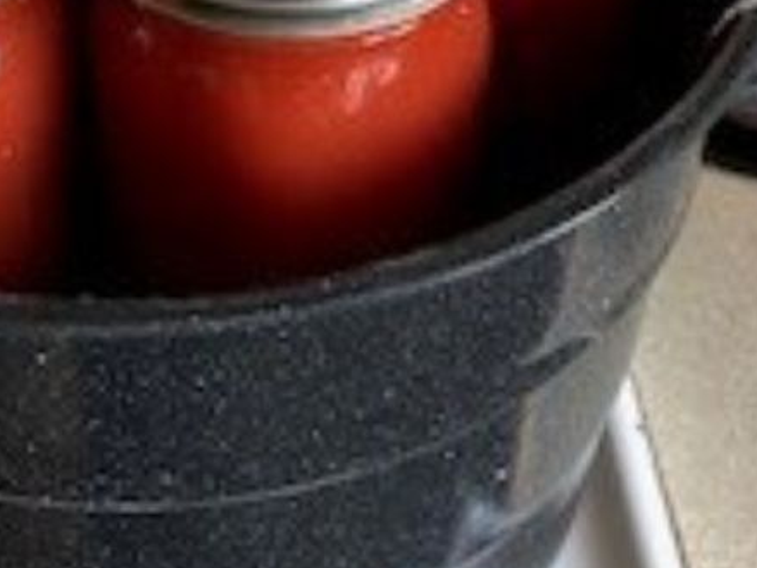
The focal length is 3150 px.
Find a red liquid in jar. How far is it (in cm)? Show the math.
Location: (285, 140)
Opposite edges: (109, 157), (481, 119)
Span in pixels = √((481 - 109)² + (157 - 119)²) = 374 px
True span ≈ 9.0 cm
Distance = focal length × true span / span in pixels = 3150 × 9.0 / 374 = 75.8 cm
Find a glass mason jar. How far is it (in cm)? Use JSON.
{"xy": [287, 31], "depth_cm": 72.8}
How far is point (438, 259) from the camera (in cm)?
69.1
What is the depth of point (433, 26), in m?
0.752
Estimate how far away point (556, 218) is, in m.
0.705
